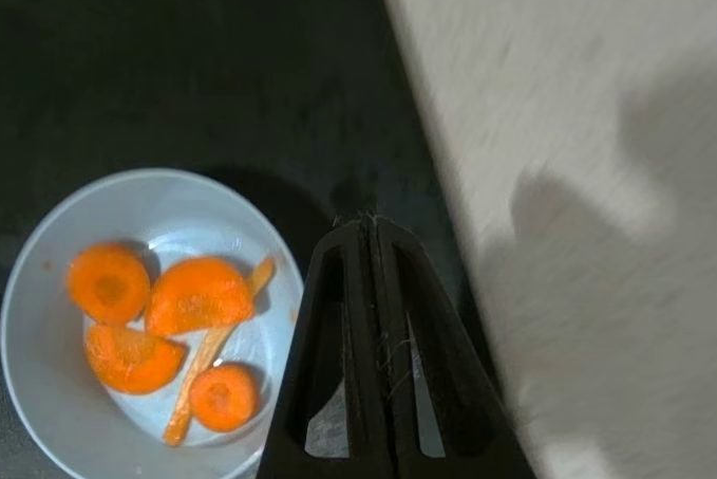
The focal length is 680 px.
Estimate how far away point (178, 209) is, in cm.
28.4
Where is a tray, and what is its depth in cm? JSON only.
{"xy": [110, 47], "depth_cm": 31.6}
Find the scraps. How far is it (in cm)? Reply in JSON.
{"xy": [195, 294], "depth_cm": 28.2}
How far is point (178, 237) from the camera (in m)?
0.291
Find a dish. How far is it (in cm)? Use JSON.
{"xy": [57, 393], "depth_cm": 27.0}
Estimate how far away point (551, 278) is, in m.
0.280
